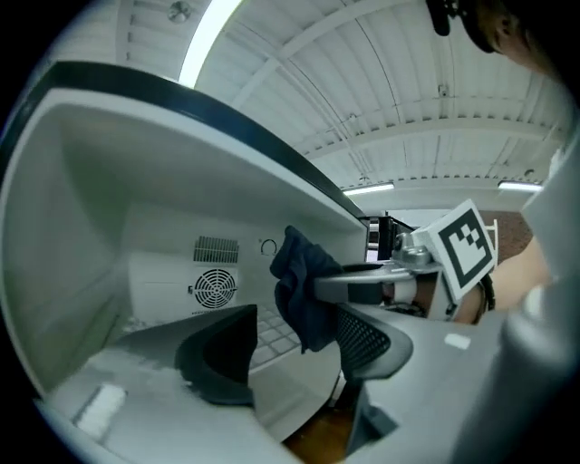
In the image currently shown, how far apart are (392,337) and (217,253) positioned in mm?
281

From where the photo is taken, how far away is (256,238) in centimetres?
30.8

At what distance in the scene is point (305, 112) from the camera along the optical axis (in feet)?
4.850

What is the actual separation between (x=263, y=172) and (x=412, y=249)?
0.153 meters

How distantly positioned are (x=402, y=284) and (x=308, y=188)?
0.381 ft

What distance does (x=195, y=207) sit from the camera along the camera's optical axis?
181 millimetres

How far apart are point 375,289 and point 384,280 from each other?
0.037 feet

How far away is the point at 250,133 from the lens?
0.071 m

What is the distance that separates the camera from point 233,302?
0.857 ft

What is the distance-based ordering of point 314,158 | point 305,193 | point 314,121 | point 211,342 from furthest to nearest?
point 314,158
point 314,121
point 305,193
point 211,342

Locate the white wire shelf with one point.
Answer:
(272, 331)

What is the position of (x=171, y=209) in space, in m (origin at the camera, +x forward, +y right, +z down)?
(0.180, -0.203, -0.043)

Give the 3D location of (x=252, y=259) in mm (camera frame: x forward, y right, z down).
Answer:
(303, -96, 56)

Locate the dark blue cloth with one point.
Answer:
(304, 290)

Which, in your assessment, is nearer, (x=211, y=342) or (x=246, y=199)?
(x=211, y=342)

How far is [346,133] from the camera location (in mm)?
1712

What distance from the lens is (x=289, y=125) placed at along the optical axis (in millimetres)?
1746

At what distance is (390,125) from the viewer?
1.337 metres

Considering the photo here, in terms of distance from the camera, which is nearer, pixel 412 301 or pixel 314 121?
pixel 412 301
